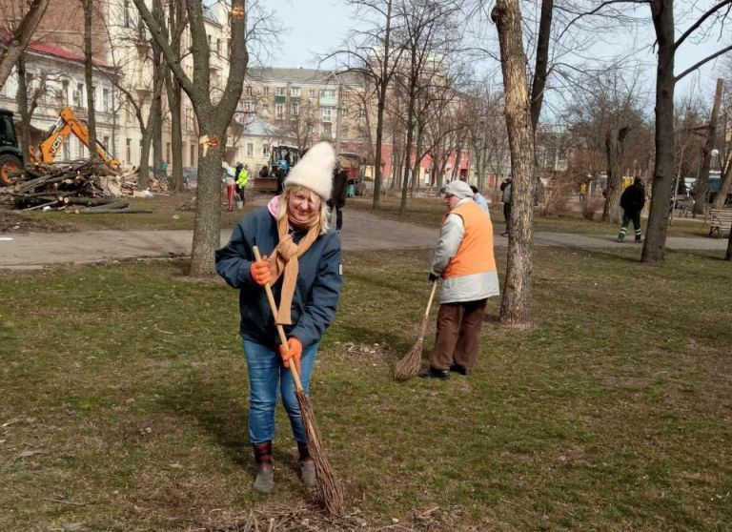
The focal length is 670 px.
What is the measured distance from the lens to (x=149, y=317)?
694 cm

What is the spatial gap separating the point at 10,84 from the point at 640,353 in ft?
150

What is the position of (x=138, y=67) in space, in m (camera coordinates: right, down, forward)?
(-18.84, -16.47, 55.12)

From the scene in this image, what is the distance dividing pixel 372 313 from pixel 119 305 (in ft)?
9.37

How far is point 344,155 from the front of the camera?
4222cm

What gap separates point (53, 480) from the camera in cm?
347

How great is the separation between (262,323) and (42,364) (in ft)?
9.44

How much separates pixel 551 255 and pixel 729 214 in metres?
10.6

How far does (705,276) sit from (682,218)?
72.1 ft

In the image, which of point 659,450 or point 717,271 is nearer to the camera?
point 659,450

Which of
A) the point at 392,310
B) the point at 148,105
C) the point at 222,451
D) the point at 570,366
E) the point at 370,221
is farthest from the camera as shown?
the point at 148,105

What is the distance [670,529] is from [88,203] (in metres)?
17.3

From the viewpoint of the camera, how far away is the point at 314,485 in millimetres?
3525

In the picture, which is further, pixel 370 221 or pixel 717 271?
pixel 370 221

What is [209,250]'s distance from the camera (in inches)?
356

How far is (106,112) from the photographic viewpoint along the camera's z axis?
168ft

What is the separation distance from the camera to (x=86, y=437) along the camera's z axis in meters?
4.02

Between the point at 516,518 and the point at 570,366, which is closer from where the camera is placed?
the point at 516,518

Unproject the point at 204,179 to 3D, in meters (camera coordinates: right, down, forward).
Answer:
(-2.14, -1.14, 8.80)

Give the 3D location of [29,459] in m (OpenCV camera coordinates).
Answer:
(-1.87, 1.07, 3.69)

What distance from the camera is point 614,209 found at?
87.2 ft

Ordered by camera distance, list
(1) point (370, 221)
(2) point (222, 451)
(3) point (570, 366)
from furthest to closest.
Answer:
(1) point (370, 221)
(3) point (570, 366)
(2) point (222, 451)

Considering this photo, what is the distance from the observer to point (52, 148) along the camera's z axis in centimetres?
2531
